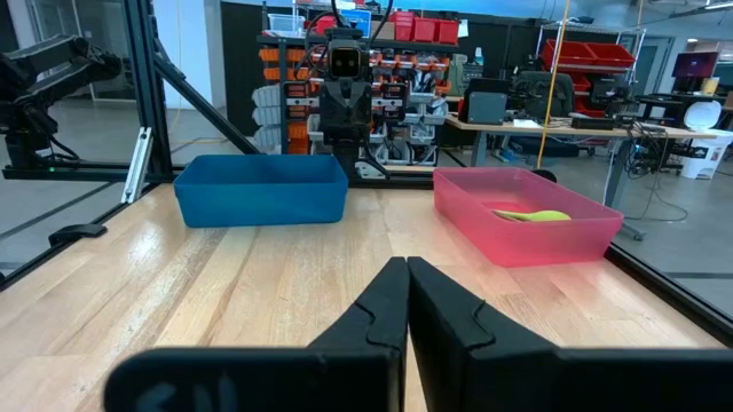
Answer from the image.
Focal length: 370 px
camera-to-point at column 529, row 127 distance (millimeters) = 2268
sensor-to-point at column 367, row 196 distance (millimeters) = 712
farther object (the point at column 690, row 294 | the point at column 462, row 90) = point at column 462, row 90
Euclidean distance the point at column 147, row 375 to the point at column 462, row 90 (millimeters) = 2684
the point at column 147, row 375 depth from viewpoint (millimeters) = 36
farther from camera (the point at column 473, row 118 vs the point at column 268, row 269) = point at column 473, row 118
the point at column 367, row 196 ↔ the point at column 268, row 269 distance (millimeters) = 304
